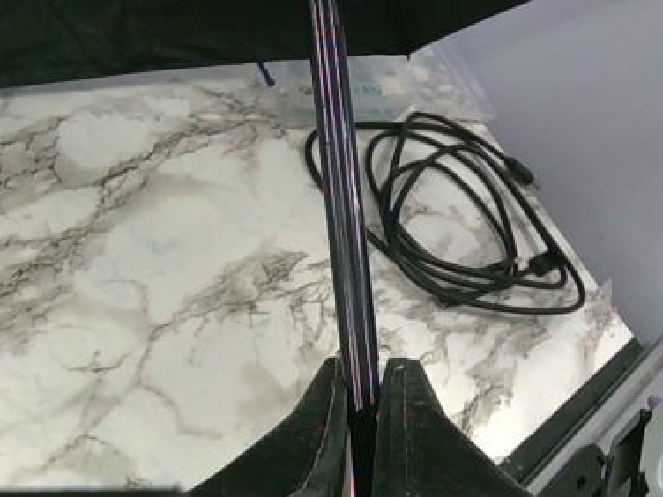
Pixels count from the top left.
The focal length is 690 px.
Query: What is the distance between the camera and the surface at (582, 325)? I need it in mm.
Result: Roughly 628 mm from the viewpoint.
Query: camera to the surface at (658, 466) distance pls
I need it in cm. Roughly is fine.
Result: Maybe 36 cm.
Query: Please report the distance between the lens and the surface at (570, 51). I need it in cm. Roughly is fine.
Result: Roughly 67 cm.
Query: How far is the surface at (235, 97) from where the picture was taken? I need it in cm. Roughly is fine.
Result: Roughly 56 cm from the viewpoint.
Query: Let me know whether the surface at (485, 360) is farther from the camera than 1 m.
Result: No
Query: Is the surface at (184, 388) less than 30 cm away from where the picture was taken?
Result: No
